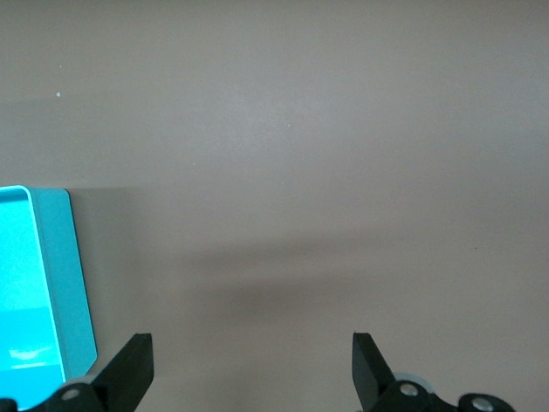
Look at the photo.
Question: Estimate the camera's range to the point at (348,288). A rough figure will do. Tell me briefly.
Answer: 57 cm.

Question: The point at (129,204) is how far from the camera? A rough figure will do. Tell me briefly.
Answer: Approximately 55 cm.

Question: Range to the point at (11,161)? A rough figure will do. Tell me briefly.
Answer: Its depth is about 54 cm.

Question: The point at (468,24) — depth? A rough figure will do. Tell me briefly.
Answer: I'd say 52 cm.

